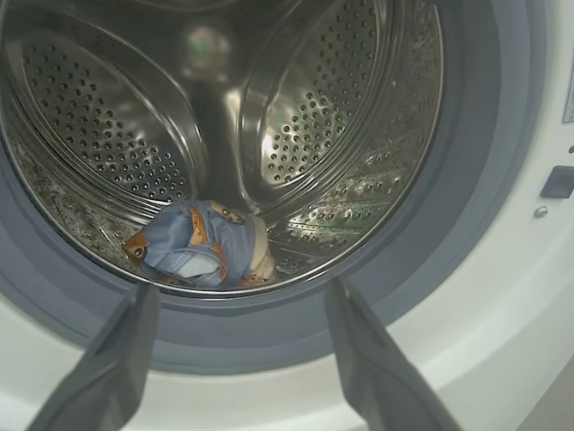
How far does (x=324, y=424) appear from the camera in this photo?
33.2 cm

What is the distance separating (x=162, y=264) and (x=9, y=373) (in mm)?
149

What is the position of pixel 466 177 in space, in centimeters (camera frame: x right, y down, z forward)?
(11.3, -2.4, 27.8)

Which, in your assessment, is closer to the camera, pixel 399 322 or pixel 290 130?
pixel 399 322

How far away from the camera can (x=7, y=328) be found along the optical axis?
243 millimetres

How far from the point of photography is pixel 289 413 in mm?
329

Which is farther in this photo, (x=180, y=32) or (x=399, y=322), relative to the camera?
(x=180, y=32)

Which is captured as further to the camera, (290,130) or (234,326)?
(290,130)

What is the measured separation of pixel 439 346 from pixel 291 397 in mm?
117

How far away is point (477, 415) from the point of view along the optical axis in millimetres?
363

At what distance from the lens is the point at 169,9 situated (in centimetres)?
44.2

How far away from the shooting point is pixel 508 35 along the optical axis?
0.717 ft

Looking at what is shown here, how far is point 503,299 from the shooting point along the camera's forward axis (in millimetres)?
307

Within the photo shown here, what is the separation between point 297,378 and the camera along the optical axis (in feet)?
1.026

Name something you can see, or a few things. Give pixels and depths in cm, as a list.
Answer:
- steel drum [220,89]: 51.0 cm

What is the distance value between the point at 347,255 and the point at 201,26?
30.1 centimetres

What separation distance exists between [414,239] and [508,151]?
0.292 ft

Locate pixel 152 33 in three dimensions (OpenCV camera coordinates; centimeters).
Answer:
(-14.9, -20.2, 45.4)
